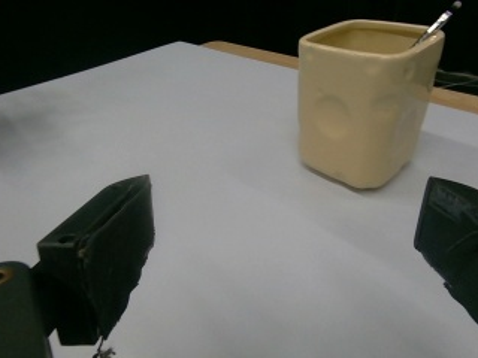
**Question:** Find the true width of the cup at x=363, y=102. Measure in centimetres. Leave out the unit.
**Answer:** 9.5

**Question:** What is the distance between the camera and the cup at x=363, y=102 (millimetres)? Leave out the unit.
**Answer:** 213

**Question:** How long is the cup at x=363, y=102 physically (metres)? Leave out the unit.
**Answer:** 0.135

